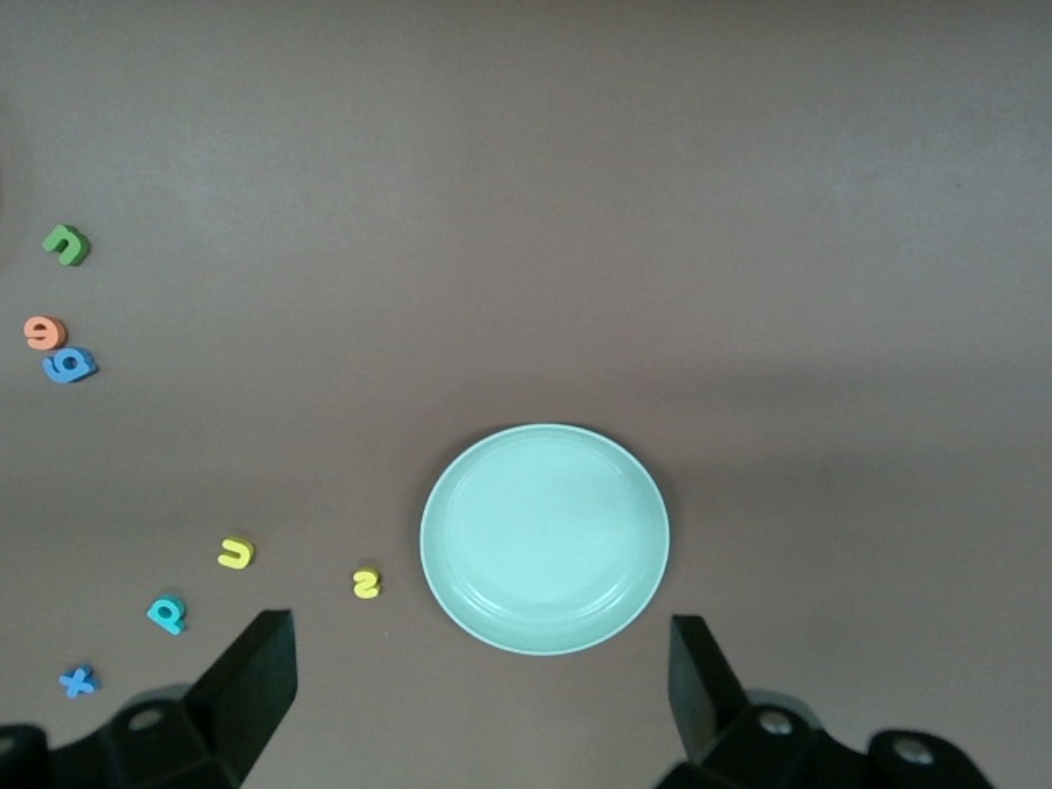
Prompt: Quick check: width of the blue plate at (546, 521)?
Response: 0.196 m

